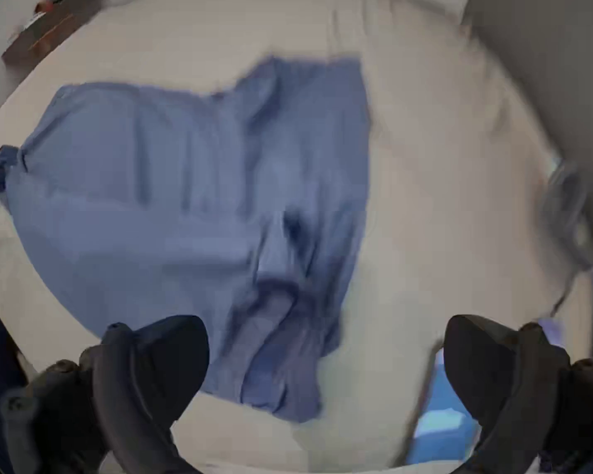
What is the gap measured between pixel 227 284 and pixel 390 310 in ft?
0.46

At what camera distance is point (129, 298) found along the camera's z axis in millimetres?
182

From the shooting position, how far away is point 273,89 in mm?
272

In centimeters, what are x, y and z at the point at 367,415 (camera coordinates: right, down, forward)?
(5.3, 15.1, 15.7)

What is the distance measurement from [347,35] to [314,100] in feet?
0.88

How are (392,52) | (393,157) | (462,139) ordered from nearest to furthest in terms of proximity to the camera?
(393,157) → (462,139) → (392,52)

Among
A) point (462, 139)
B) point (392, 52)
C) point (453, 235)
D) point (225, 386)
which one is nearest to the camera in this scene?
point (225, 386)

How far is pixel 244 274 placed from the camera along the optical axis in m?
0.20

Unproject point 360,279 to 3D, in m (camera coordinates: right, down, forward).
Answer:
(0.054, 0.038, 0.197)

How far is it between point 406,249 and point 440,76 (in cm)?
40.1

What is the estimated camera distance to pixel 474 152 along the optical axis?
0.862ft

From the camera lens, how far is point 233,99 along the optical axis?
0.27 metres

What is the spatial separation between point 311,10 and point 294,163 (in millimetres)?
544

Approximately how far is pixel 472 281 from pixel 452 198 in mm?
99

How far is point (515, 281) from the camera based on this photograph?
0.653ft

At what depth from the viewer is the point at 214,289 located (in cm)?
19.3

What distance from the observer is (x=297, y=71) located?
293 mm

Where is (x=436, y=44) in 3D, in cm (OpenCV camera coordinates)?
(37.1, -52.4, 41.7)

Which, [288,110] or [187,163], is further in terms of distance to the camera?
[288,110]

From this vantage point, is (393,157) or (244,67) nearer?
(393,157)

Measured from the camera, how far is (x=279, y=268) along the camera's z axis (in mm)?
195

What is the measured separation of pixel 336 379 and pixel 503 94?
709mm

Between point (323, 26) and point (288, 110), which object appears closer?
point (288, 110)
